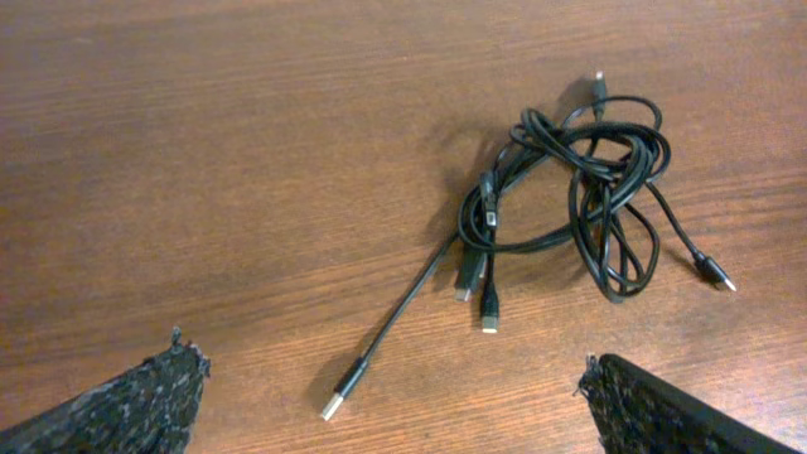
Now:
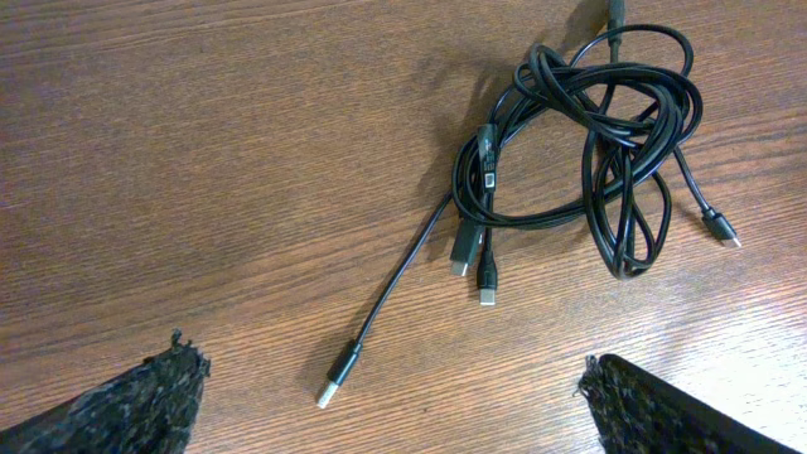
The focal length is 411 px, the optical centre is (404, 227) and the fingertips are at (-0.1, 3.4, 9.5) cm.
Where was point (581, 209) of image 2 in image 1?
[569, 231]
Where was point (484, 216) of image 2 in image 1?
[486, 245]
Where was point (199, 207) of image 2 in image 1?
[235, 234]
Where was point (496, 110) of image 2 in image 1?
[497, 162]
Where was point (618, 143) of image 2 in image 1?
[599, 177]
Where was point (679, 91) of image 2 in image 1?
[650, 140]
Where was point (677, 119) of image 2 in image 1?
[648, 158]
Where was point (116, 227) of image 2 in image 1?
[161, 248]
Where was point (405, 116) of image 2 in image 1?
[419, 168]
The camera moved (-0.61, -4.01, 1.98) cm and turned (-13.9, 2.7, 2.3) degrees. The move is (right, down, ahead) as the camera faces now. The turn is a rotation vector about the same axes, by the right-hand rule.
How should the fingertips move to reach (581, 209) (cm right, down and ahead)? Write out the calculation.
Same point in image 1: (569, 231)
Lens distortion: small
With the camera's turn undone = (569, 231) rotated by (13.9, -2.7, -2.3) degrees = (549, 124)
Parallax in y = 124 - 209 = -85 px
Pixels from centre = 124 - 227 = -103 px
Depth = (focal length × move down - pixels from centre × move ahead) / parallax = (411 × (-4.01) - (-103) × 1.98) / (-85) = (-1648.11 - (-203.94)) / (-85) = -1444.17 / (-85) = 17.0 cm
Right of the camera = (x - centre x) × depth / focal length = (581 - 404) × 17.0 / 411 = 7.3 cm
Down from the camera = (y - centre y) × depth / focal length = (209 - 227) × 17.0 / 411 = -0.7 cm
Offset = (right, down, depth) - fingertips = (7.3, -0.7, 17.0) - (-0.1, 3.4, 9.5) = (7.4, -4.1, 7.5) cm
Between the fingers? no
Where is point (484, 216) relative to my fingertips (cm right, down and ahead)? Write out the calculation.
Same point in image 1: (486, 245)
Lens distortion: small
With the camera's turn undone = (486, 245) rotated by (13.9, -2.7, -2.3) degrees = (466, 141)
Parallax in y = 141 - 216 = -75 px
Pixels from centre = 141 - 227 = -86 px
Depth = (focal length × move down - pixels from centre × move ahead) / parallax = (411 × (-4.01) - (-86) × 1.98) / (-75) = (-1648.11 - (-170.28)) / (-75) = -1477.83 / (-75) = 19.7 cm
Right of the camera = (x - centre x) × depth / focal length = (484 - 404) × 19.7 / 411 = 3.8 cm
Down from the camera = (y - centre y) × depth / focal length = (216 - 227) × 19.7 / 411 = -0.5 cm
Offset = (right, down, depth) - fingertips = (3.8, -0.5, 19.7) - (-0.1, 3.4, 9.5) = (3.9, -3.9, 10.2) cm
Between the fingers? no
